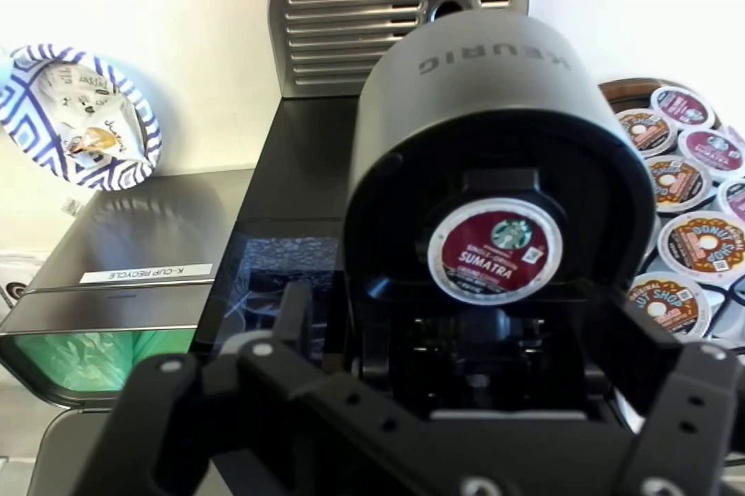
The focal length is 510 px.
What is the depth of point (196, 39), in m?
0.450
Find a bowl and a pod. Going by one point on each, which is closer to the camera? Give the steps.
Bowl: at (19, 117), depth ≈ 48.5 cm
Pod: at (496, 252), depth ≈ 19.4 cm
Depths: 19.4 < 48.5
Answer: pod
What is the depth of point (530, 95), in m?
0.169
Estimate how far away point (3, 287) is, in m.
0.696
